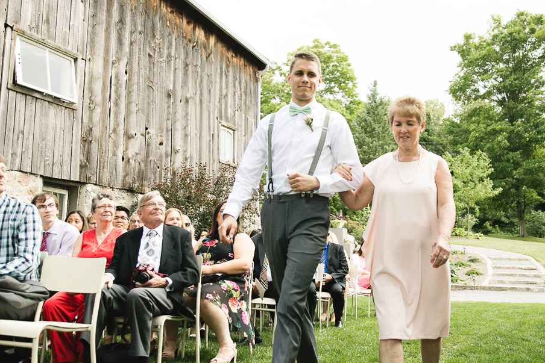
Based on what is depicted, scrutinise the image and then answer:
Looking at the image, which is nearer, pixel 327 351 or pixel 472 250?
pixel 327 351

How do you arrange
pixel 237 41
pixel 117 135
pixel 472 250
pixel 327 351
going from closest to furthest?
pixel 327 351 → pixel 117 135 → pixel 237 41 → pixel 472 250

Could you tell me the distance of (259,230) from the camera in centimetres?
917

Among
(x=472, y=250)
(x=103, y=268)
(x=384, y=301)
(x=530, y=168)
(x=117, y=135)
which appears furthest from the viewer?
(x=530, y=168)

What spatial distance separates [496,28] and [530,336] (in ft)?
115

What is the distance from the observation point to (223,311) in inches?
234

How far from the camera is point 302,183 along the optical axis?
3366 millimetres

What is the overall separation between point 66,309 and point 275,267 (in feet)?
8.47

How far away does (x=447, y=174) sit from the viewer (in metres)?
3.53

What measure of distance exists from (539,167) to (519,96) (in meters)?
5.25

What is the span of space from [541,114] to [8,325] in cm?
3893

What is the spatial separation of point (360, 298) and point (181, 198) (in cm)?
640

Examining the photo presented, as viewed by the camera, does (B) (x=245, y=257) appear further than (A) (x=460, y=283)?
No

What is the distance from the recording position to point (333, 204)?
33.9 meters

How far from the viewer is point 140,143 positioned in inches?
471

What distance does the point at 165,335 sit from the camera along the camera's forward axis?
20.1 feet

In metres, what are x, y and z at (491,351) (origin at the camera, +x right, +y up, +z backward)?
(2.48, -1.92, -6.13)

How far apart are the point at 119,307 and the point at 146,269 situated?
0.40 meters

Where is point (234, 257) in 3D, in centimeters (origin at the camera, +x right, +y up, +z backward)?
(-44, -89, -651)

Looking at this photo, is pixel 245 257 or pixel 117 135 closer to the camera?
pixel 245 257

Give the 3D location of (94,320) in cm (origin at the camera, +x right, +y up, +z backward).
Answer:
(-131, -103, -422)

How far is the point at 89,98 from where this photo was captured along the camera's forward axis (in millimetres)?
10704

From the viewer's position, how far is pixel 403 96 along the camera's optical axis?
357 cm
